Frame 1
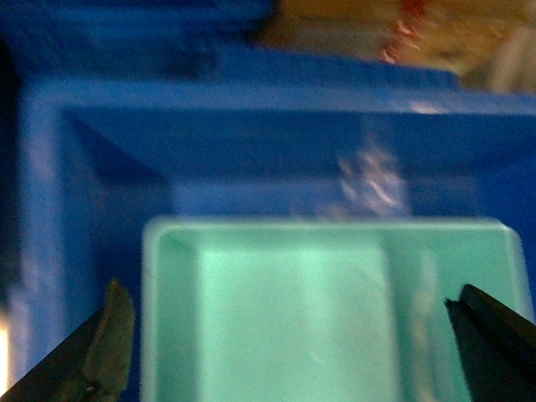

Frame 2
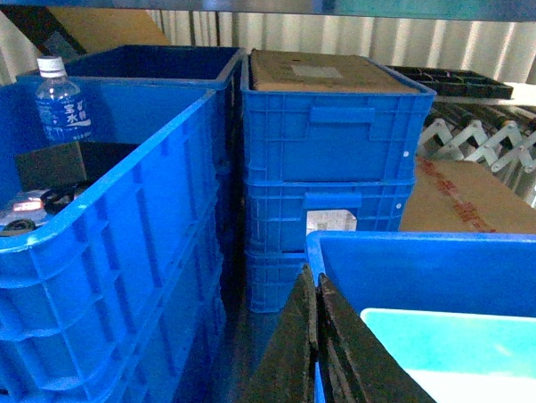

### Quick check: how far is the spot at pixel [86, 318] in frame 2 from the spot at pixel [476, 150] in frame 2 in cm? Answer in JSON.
{"answer_cm": 116.3}

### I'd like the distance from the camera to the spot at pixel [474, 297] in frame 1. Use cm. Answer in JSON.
{"answer_cm": 9.4}

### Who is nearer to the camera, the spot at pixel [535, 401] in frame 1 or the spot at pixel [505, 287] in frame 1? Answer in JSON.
{"answer": "spot at pixel [535, 401] in frame 1"}

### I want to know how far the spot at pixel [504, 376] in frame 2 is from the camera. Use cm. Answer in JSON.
{"answer_cm": 46.0}

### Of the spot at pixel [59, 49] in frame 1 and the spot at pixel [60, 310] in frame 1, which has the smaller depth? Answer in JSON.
{"answer": "spot at pixel [60, 310] in frame 1"}

